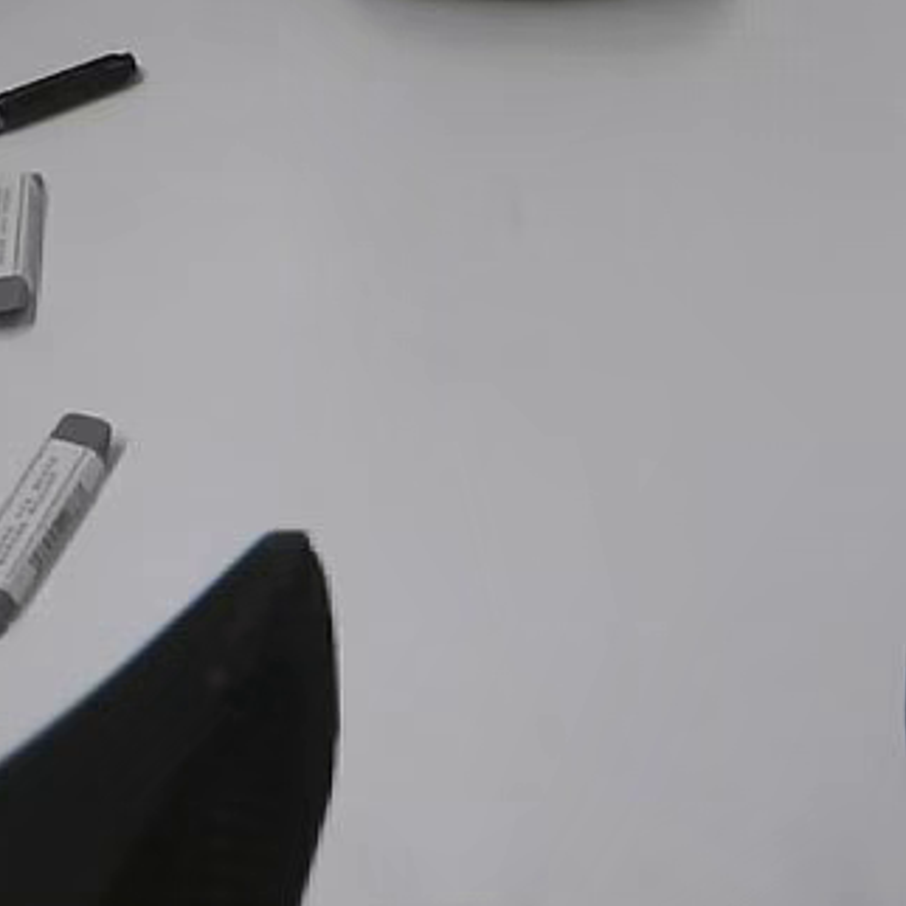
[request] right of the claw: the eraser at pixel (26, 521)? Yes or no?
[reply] No.
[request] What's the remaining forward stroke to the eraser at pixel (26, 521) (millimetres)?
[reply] 228
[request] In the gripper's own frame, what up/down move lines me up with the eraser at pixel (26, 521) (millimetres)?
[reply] 127 down
